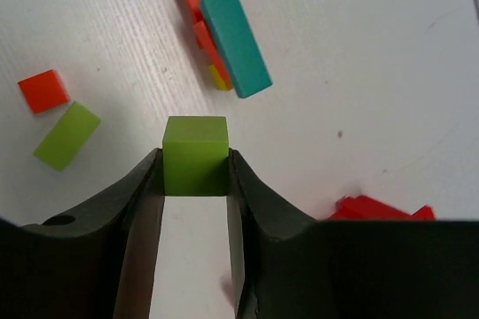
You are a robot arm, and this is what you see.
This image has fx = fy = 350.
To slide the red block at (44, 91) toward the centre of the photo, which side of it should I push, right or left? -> Left
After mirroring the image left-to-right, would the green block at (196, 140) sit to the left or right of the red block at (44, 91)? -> Left
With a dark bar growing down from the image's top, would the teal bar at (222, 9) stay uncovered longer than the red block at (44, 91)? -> No
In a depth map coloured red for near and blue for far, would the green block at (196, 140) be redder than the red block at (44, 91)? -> Yes
